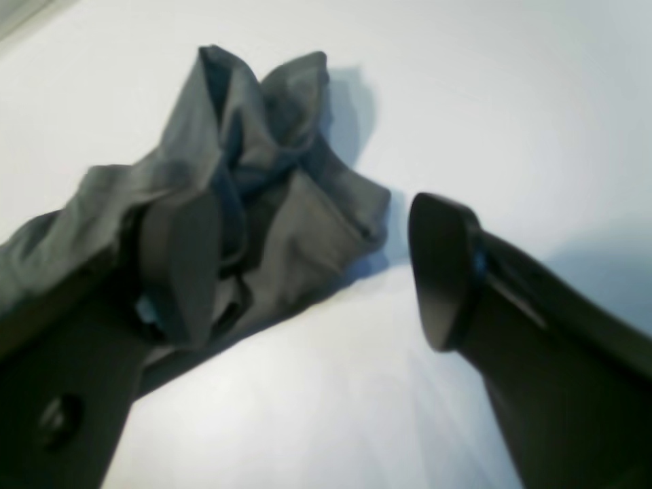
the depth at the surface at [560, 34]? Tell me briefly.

203 mm, roughly.

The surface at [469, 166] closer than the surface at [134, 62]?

Yes

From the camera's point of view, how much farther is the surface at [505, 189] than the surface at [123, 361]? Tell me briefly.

Estimated 103 mm.

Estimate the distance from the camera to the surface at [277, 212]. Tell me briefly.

184 mm from the camera.

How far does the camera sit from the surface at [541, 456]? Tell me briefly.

The surface at [541, 456] sits about 67 mm away.

